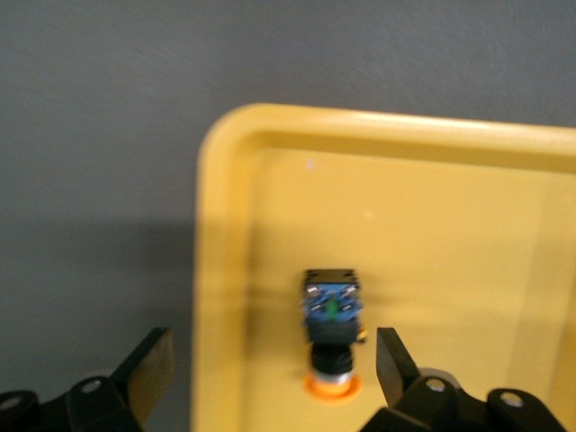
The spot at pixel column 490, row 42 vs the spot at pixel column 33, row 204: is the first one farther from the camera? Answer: nope
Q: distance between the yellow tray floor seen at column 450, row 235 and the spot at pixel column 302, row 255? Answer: 3.8 in
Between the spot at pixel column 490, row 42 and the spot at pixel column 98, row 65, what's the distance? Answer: 9.6 in
